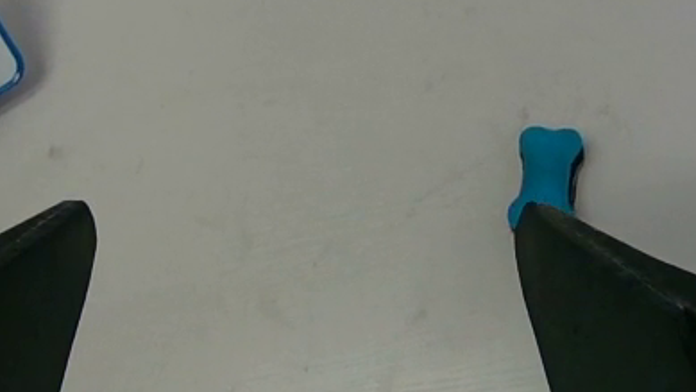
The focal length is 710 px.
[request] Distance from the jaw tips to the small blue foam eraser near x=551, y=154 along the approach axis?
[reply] 18.0 centimeters ahead.
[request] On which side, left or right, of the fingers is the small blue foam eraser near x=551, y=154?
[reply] For the small blue foam eraser near x=551, y=154, it's right.
